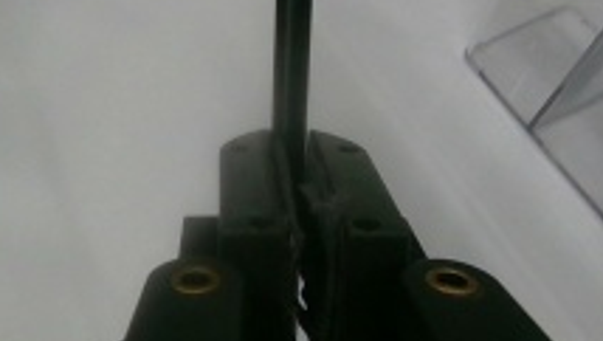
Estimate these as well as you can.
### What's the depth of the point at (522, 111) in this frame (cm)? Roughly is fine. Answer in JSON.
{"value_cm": 24}

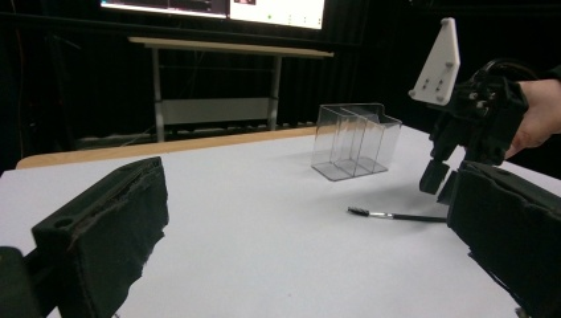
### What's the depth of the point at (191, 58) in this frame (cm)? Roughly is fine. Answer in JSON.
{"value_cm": 193}

